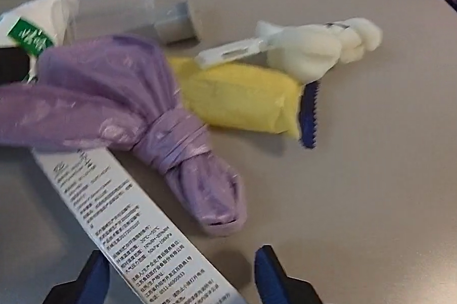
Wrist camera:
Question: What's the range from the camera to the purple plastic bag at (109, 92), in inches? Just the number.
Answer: 5.2

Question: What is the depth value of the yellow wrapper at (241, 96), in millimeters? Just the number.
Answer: 137

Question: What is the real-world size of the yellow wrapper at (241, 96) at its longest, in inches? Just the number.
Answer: 2.2

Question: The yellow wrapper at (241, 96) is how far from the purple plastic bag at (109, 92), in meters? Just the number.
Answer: 0.060

